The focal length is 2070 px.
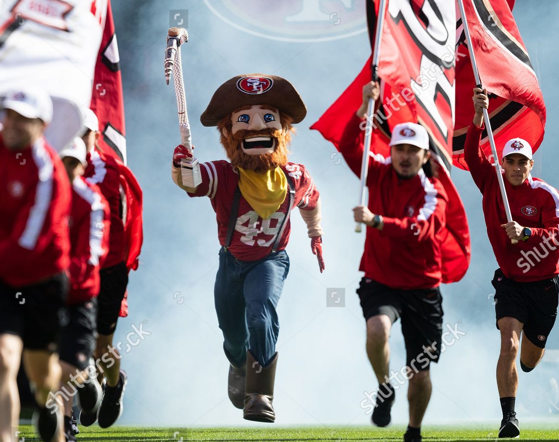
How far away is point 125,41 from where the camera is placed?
1885cm

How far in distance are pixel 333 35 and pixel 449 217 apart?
8145 mm

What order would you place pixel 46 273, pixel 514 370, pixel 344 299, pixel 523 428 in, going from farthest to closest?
pixel 344 299 → pixel 523 428 → pixel 514 370 → pixel 46 273

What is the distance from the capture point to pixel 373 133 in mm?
12594

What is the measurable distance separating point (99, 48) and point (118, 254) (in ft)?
7.29

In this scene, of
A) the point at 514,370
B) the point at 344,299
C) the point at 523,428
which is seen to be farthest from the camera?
the point at 344,299

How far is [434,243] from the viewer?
1095 cm

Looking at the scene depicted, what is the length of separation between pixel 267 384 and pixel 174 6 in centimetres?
600

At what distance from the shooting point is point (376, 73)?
1190 cm

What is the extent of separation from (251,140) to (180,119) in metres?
0.89

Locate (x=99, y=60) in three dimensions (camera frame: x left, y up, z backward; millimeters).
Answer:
(1256, 1120, -14382)

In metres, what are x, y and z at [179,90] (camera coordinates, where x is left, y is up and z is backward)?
(0.71, 0.92, -14.60)

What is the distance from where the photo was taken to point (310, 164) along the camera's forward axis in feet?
65.2

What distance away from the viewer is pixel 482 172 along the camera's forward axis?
1412 centimetres

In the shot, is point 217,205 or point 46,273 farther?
point 217,205

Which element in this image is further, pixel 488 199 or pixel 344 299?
pixel 344 299

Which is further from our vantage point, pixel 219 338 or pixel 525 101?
pixel 219 338

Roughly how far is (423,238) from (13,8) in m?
3.19

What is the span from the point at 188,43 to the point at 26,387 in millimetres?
3586

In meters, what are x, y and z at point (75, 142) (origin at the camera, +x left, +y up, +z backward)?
(1.10, 0.42, -11.13)

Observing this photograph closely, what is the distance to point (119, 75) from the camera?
14.4 meters

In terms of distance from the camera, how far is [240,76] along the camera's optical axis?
50.7 feet

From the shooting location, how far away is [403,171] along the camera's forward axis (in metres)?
11.0
